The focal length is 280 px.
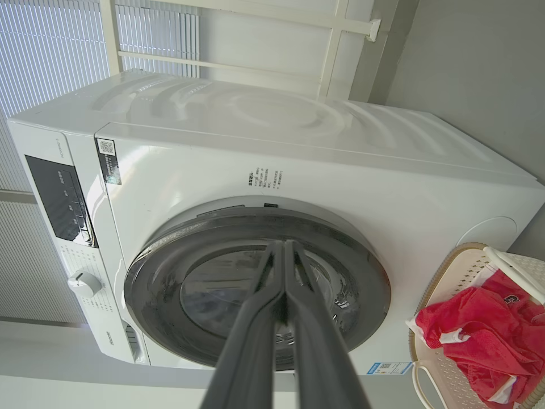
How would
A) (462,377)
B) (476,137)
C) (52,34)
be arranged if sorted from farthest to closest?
1. (52,34)
2. (476,137)
3. (462,377)

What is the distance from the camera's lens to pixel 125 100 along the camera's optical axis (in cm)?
52.2

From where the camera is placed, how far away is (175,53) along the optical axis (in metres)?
1.262

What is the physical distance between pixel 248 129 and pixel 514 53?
55.4 centimetres

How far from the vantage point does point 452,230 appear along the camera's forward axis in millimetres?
459

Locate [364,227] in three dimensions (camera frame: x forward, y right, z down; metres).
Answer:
(0.452, 0.149, 0.037)

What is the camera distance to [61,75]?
1.236m

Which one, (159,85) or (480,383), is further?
(159,85)

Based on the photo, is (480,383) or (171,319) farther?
(171,319)

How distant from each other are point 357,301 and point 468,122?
1.654 feet

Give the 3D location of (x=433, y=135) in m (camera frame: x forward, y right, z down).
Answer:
(0.585, 0.334, -0.144)

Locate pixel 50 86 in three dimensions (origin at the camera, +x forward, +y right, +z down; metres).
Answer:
(1.253, -0.983, -0.523)

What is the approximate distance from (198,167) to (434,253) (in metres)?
0.423

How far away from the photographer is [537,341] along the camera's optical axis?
1.205 feet

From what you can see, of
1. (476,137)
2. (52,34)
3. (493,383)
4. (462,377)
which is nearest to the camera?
(493,383)

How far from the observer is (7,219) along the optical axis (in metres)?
1.516

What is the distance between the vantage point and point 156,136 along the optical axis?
0.401 meters

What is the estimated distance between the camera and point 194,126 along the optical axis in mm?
444

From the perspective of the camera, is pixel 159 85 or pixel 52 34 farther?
pixel 52 34

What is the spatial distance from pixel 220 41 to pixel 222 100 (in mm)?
807

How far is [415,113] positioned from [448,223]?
0.424 meters

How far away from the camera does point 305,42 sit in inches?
48.53

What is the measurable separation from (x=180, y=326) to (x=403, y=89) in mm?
1014
